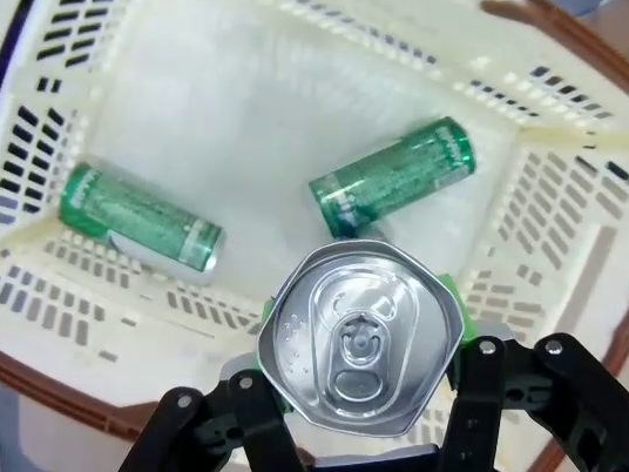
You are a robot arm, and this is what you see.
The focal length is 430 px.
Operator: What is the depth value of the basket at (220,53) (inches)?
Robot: 12.8 inches
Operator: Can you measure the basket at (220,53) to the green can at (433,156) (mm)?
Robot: 191 millimeters
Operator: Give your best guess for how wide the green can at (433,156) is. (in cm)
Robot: 4.7 centimeters
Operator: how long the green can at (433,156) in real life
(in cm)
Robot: 12.8 centimeters
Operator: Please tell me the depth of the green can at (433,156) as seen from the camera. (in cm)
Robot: 32.2 centimeters
